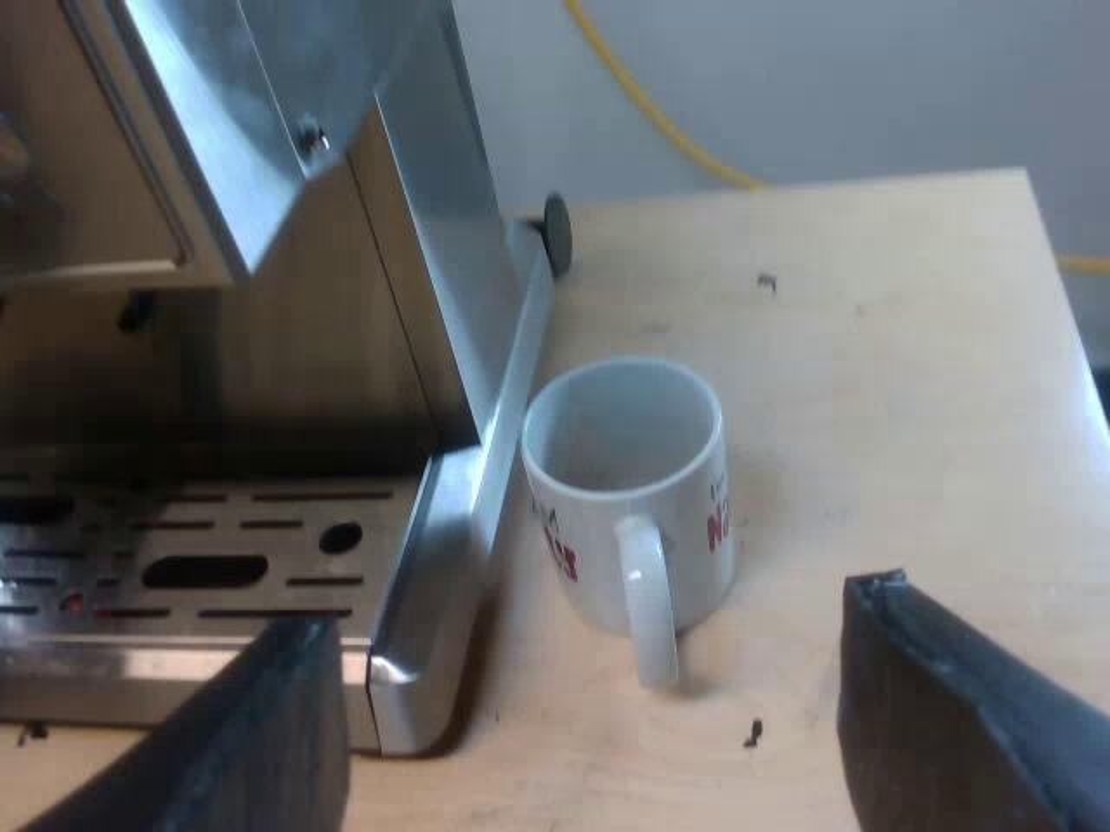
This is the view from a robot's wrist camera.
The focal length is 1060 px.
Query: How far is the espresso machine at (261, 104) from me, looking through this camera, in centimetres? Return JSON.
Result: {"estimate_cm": 30.6}
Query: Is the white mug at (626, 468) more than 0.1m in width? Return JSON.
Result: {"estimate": false}
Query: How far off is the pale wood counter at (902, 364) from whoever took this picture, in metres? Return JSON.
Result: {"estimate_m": 0.559}
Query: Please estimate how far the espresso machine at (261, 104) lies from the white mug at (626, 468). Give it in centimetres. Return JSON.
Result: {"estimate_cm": 23.0}
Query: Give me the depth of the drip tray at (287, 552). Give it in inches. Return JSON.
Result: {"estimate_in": 17.7}
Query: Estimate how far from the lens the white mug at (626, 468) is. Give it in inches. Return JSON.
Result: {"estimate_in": 18.6}
